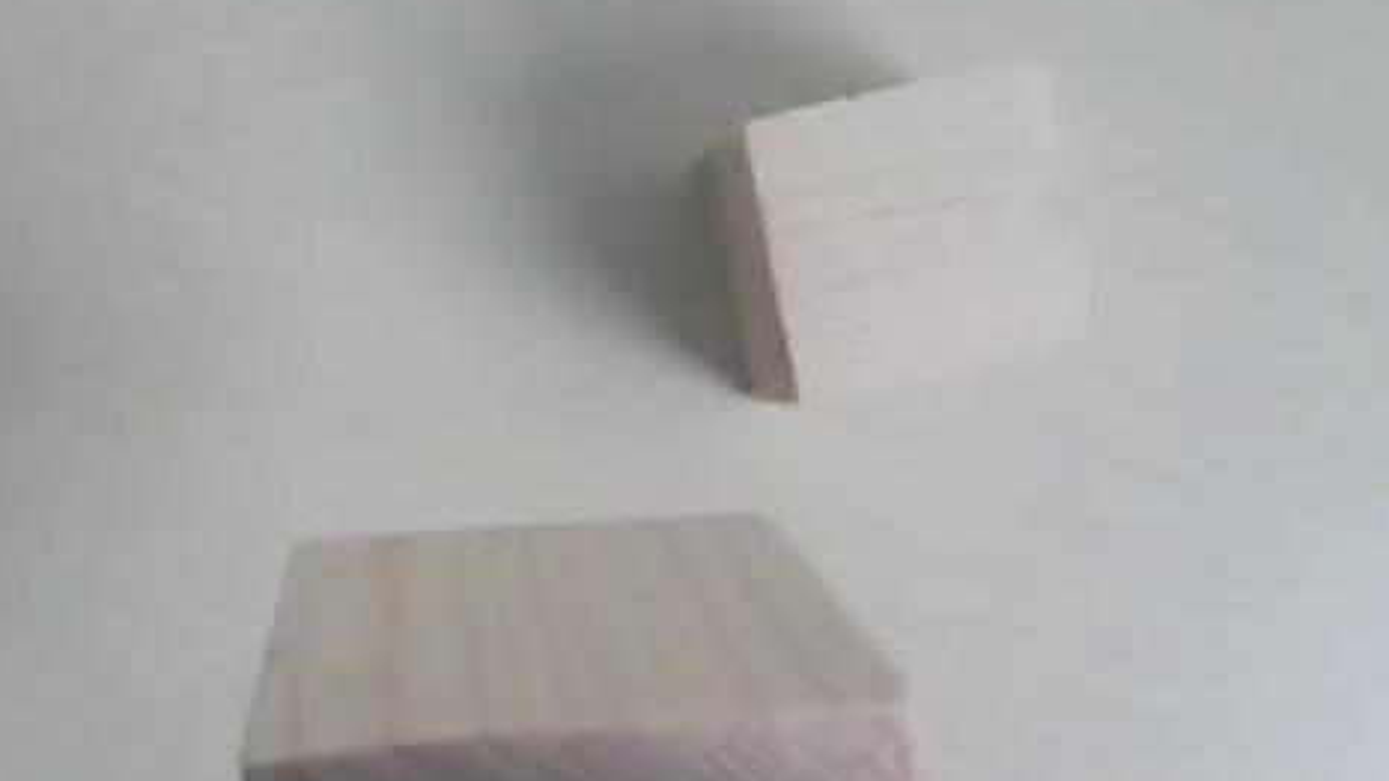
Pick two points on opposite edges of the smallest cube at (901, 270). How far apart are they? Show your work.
Real span ≈ 3.7 cm
Edge pixels: (866, 94), (924, 383)
Span in the image = √((924 − 866)² + (383 − 94)²) = 295 px
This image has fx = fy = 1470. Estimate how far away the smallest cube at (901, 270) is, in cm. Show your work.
Depth = focal length × real span ÷ span in the image = 1470 × 3.7 ÷ 295 = 18.4 cm
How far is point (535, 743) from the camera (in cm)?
10.2
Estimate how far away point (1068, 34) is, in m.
0.227
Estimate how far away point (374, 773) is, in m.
0.102
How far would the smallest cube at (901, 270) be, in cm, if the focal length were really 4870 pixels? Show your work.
Depth = focal length × real span ÷ span in the image = 4870 × 3.7 ÷ 295 = 61.1 cm
